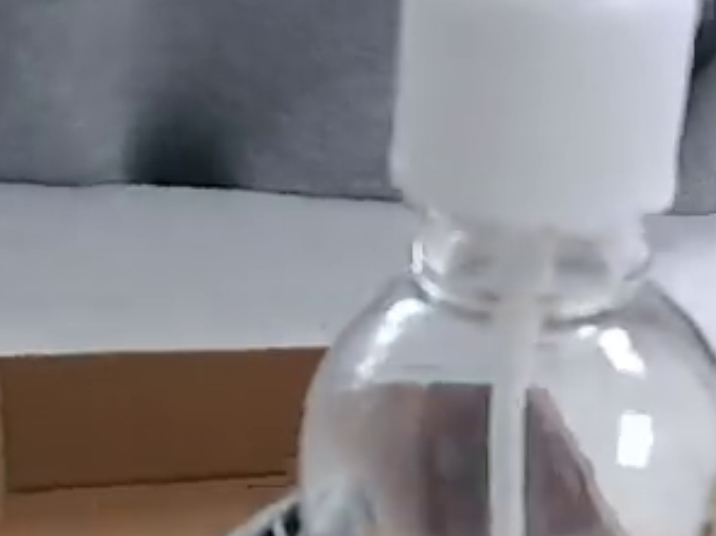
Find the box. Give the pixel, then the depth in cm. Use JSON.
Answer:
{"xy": [95, 464], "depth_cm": 31.9}

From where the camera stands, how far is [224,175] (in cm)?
48.7

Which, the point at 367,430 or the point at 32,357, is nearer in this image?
the point at 367,430

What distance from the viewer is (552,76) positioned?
0.262 ft

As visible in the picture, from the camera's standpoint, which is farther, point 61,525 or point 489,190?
point 61,525

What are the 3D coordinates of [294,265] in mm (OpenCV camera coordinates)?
(-24, -1, 428)

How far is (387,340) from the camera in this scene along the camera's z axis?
101 millimetres

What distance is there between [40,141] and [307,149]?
0.108 meters

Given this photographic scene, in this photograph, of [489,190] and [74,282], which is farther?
[74,282]

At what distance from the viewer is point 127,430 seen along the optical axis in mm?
318

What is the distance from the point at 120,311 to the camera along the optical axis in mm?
399

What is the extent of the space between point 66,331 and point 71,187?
84 millimetres

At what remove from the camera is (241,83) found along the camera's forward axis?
0.472 metres

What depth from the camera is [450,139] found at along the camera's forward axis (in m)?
0.085

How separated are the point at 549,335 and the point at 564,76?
2.3 centimetres

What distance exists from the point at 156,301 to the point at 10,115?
0.117m

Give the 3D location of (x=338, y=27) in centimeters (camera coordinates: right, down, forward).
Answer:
(-0.8, -9.9, 46.0)

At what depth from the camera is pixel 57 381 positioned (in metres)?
0.306
